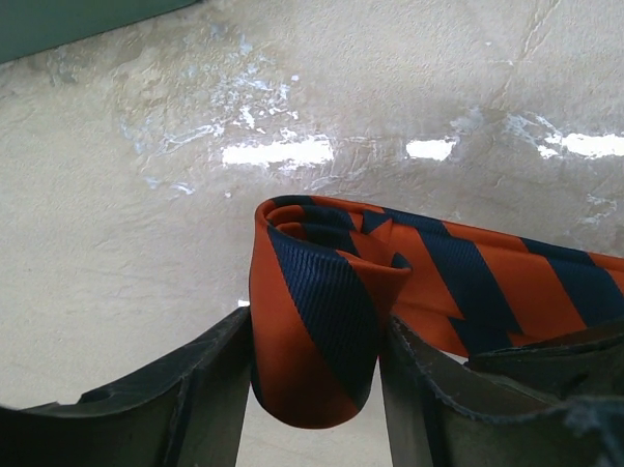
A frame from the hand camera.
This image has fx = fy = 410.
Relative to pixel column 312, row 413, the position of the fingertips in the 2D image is higher.
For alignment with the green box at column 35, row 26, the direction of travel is left.
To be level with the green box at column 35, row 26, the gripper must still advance 11.5 centimeters.
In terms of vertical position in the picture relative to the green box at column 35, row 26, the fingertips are further down.
